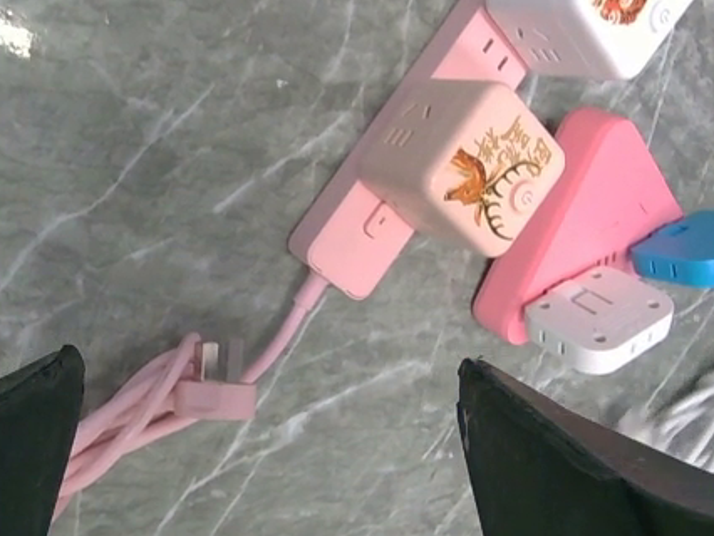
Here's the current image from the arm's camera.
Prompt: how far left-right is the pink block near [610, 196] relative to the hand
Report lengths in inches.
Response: 6.9 inches to the right to line up with the pink block near [610, 196].

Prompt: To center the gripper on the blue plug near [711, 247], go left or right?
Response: Right, no doubt.

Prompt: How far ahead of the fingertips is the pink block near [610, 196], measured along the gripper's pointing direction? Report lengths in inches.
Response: That'd be 7.4 inches.

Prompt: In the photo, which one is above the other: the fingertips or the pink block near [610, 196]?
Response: In the photo, the pink block near [610, 196] is above the fingertips.

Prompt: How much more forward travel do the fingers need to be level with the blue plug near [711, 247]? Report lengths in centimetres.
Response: 16.4 centimetres in the pointing direction.

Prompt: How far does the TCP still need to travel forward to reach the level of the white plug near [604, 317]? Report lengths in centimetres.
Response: 12.5 centimetres more.

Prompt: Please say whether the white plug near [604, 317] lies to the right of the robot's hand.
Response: yes

